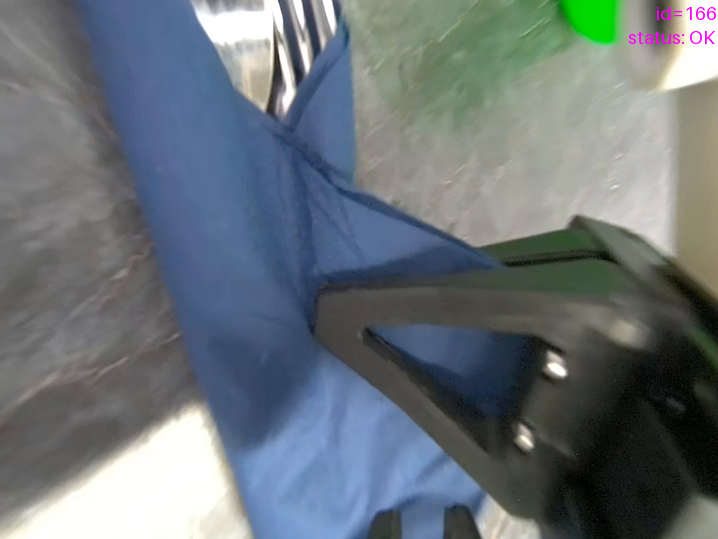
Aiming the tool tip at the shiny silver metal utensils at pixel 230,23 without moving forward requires 43 millimeters left and 97 millimeters up.
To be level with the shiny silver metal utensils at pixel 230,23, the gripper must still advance 57 millimeters.
